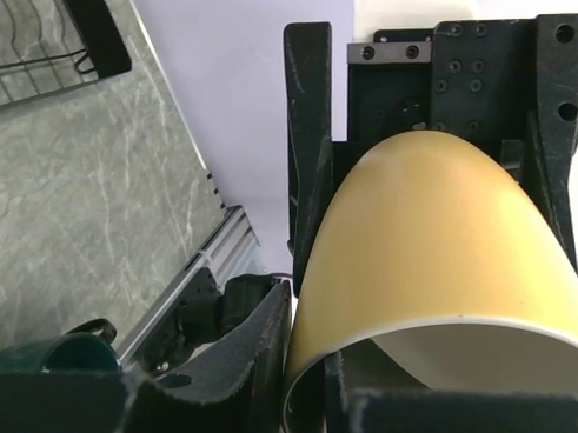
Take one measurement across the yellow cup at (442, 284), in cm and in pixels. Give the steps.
True span ≈ 6.6 cm
Endpoints: (296, 312), (568, 261)
Span in pixels = sqrt((568 - 296)^2 + (312 - 261)^2) = 277 px
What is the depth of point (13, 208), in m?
0.429
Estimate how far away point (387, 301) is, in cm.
9.1
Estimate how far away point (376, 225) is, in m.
0.111
